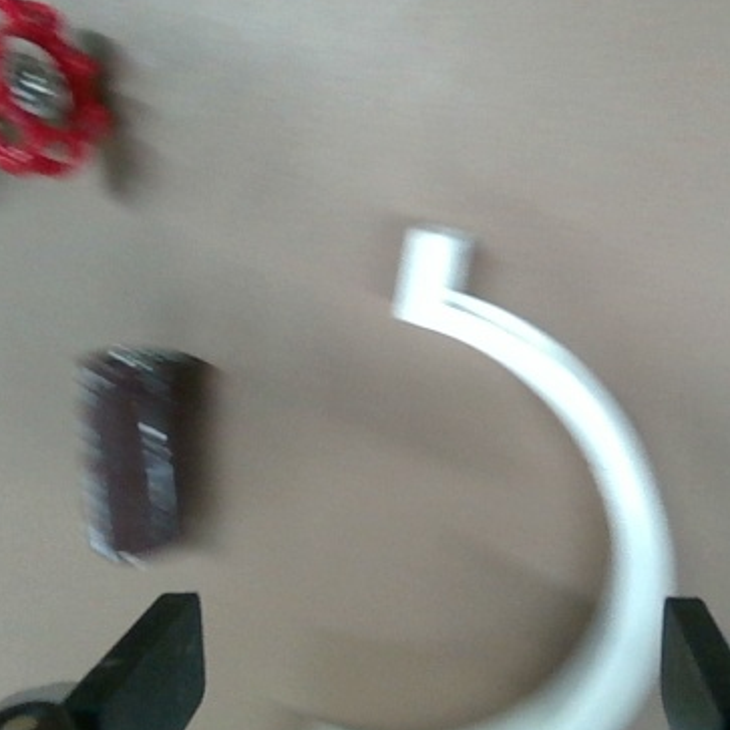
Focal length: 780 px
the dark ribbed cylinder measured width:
4 centimetres
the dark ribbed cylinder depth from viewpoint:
24 centimetres
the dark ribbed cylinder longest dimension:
7 centimetres
